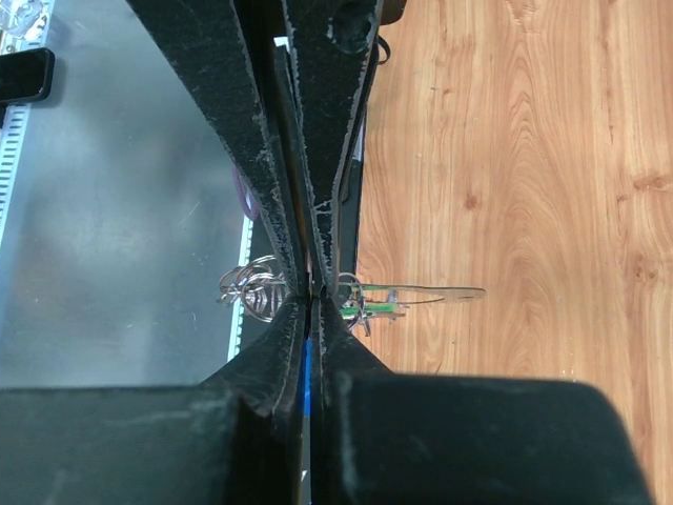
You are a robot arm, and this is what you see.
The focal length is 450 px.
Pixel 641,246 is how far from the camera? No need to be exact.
446mm

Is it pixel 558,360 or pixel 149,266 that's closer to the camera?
pixel 558,360

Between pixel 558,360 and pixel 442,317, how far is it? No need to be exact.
112mm

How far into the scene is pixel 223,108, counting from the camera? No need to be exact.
87mm

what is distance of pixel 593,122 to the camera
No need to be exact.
477mm

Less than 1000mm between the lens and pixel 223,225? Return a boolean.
true

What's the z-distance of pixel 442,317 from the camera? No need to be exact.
462mm

